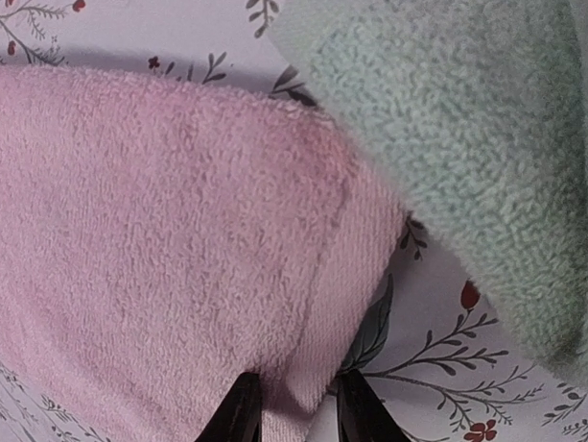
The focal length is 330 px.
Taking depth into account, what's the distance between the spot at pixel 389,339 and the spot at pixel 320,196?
Looks like 4.8 centimeters.
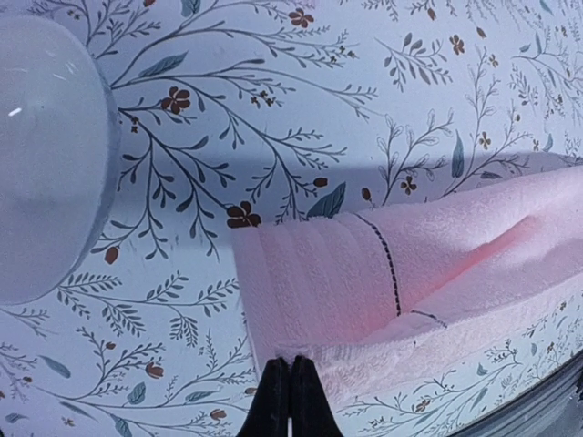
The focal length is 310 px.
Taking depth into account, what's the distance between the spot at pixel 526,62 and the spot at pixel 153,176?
Looks like 33.6 centimeters.
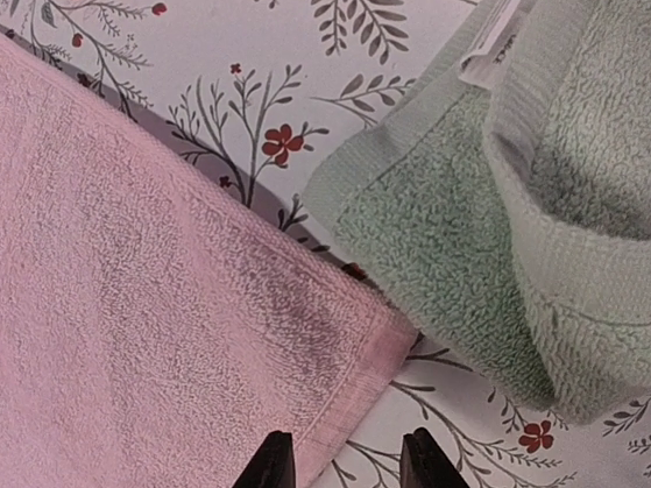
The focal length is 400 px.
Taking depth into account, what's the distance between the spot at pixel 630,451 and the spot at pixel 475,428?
Looks like 7.5 centimeters.
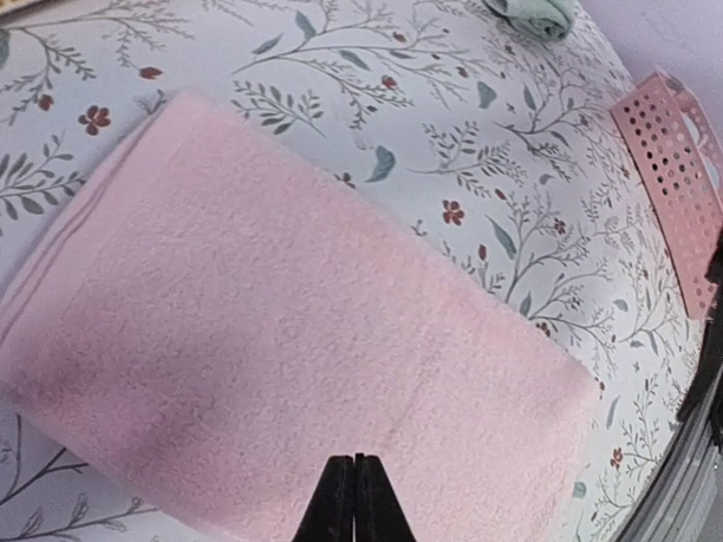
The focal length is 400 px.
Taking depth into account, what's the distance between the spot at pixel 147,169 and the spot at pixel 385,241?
Looks like 11.5 centimeters.
